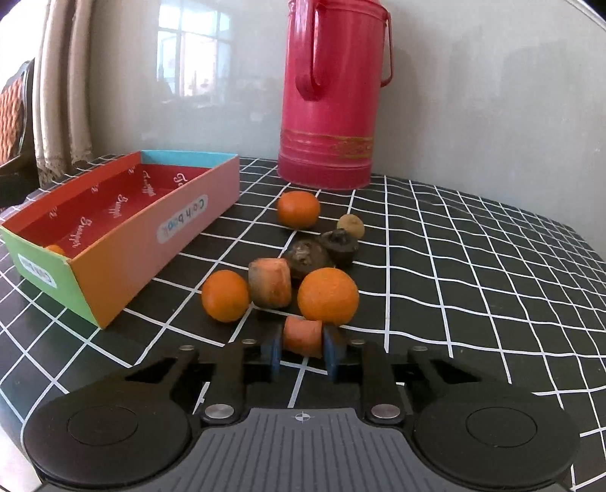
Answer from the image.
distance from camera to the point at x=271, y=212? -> about 32 centimetres
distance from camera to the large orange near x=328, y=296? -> about 17 centimetres
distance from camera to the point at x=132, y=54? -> about 46 centimetres
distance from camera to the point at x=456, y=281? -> about 23 centimetres
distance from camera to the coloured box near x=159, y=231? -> about 20 centimetres
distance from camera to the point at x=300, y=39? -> about 26 centimetres
